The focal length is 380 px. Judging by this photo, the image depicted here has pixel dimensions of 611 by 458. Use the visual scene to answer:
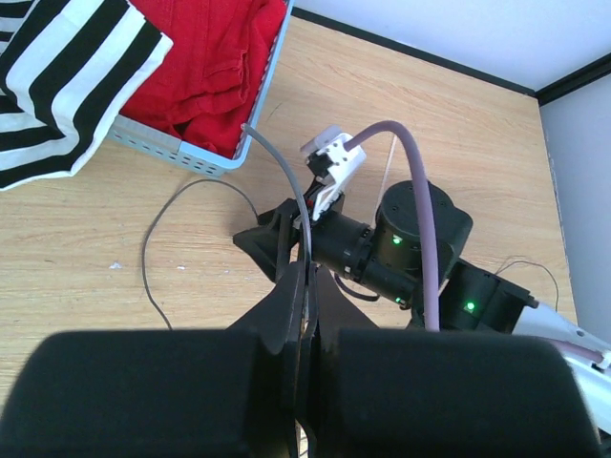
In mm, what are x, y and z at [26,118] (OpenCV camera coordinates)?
(-288, -114, 380)

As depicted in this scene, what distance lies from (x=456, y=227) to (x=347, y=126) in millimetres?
340

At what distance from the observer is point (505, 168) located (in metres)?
0.73

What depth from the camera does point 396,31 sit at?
660mm

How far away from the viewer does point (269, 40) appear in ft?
1.45

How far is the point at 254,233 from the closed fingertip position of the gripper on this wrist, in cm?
25.7

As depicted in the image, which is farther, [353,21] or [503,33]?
[503,33]

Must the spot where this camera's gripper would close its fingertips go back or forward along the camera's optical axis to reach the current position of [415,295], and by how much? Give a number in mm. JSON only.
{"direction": "forward", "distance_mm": 173}

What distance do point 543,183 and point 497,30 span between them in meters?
0.32

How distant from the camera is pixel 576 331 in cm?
28.7

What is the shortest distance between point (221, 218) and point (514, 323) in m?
0.33

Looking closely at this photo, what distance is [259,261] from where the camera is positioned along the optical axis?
1.376ft

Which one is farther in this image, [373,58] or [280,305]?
[373,58]

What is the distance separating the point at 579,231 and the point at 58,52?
959 millimetres

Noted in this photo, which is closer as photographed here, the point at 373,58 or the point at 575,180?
the point at 373,58

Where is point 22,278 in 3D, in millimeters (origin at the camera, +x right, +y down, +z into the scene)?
(-274, 47, 356)

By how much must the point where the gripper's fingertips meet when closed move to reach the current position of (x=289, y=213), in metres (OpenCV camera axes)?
(-0.008, -0.033, 0.184)

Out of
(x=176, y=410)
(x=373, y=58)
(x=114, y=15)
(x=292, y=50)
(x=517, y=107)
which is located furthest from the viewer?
(x=517, y=107)

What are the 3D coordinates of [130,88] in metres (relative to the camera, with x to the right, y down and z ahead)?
(-0.168, -0.135, 0.354)

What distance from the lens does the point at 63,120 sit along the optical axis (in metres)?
0.33

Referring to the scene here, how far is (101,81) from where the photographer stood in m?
0.34

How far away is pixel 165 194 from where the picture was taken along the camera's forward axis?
0.43 meters

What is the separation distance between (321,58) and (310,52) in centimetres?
1.9

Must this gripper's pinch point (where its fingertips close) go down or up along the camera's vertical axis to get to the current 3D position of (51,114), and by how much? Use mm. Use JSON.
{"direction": "up", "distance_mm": 121}

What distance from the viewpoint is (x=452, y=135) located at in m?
0.67

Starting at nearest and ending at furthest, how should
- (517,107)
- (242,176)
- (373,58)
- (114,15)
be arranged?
1. (114,15)
2. (242,176)
3. (373,58)
4. (517,107)

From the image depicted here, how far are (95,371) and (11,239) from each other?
0.42m
